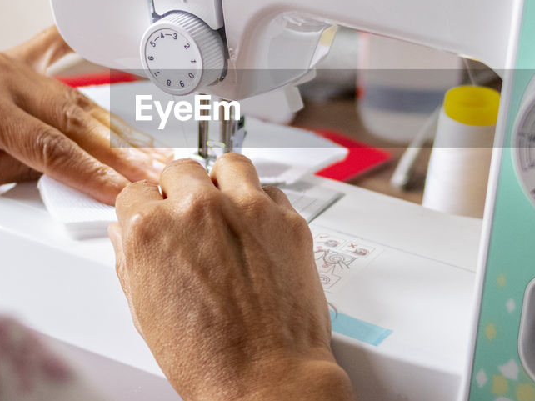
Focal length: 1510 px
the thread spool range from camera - 0.546 meters
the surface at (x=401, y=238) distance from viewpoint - 0.500 meters
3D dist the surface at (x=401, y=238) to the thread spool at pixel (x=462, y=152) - 0.060 meters
